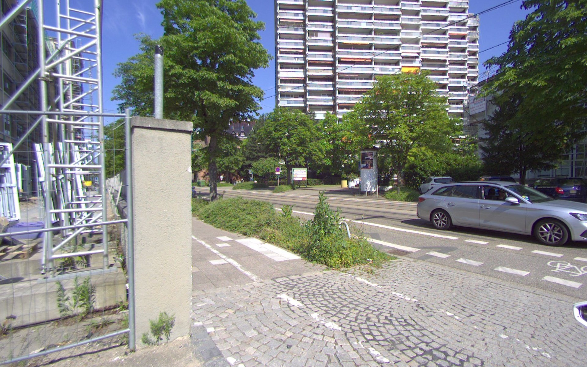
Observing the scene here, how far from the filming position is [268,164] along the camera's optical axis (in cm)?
5582

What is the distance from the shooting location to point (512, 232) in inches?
299

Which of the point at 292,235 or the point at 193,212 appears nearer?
the point at 292,235

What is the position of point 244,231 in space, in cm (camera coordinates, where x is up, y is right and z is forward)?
(-123, -146, 849)

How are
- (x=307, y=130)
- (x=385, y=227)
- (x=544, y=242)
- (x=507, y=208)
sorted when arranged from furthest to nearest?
(x=307, y=130) > (x=385, y=227) > (x=507, y=208) > (x=544, y=242)

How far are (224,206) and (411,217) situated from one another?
6429 mm

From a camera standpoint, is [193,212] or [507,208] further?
[193,212]

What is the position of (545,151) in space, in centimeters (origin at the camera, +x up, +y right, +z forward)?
(220, 1694, 2042)

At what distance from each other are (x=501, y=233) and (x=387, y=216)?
13.7ft

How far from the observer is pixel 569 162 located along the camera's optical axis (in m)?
26.1

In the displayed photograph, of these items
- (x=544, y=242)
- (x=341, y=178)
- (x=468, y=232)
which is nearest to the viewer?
(x=544, y=242)

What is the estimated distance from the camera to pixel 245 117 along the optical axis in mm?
13951

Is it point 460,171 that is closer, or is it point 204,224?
point 204,224

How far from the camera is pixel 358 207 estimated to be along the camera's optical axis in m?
15.2

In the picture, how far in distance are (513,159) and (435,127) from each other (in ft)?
18.5

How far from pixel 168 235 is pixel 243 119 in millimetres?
7384

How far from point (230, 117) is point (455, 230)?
10.4 meters

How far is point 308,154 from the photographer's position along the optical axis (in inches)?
1546

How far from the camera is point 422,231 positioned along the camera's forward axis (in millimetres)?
8803

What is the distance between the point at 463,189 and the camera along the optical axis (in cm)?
968

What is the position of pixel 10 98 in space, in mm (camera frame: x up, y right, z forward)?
(1273, -4322, 4564)

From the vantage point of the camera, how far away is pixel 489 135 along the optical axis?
22.6 metres

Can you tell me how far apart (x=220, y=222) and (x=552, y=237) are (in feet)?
30.1
